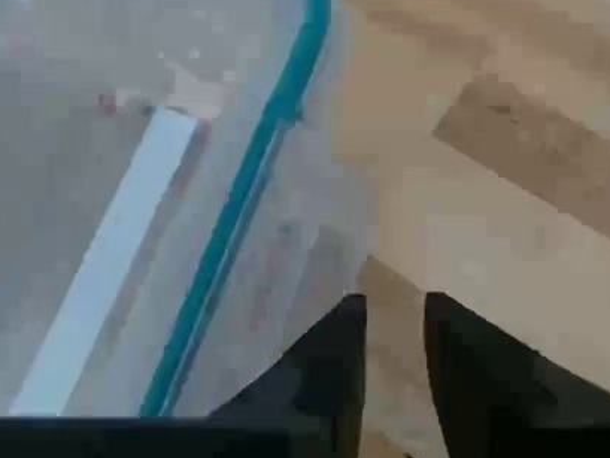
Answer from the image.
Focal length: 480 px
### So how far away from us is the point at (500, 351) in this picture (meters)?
0.073

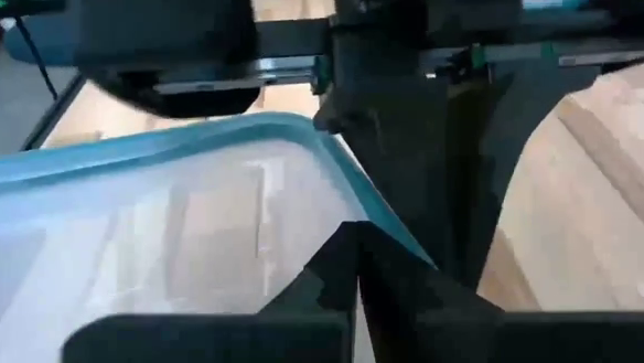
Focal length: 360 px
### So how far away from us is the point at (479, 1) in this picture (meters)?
0.083

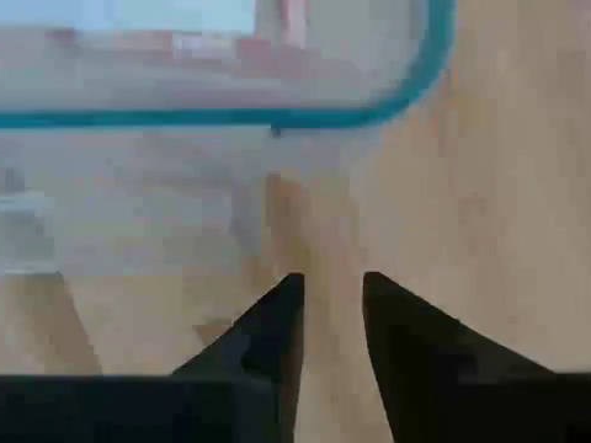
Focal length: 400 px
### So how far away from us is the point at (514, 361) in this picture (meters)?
0.061

